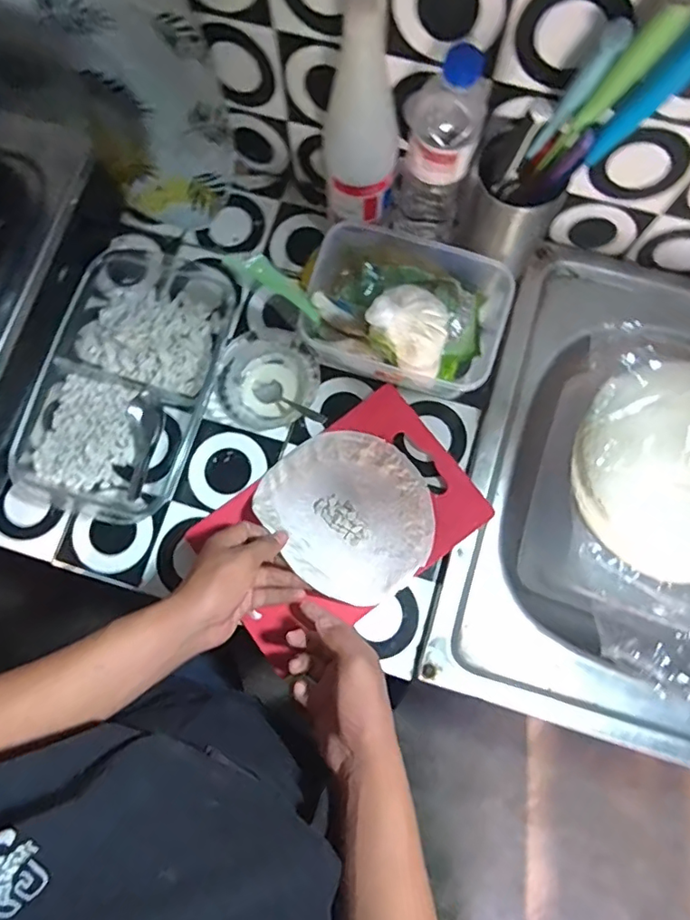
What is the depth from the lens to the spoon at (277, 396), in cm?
60.0
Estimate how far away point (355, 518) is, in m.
0.530
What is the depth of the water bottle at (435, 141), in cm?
52.5
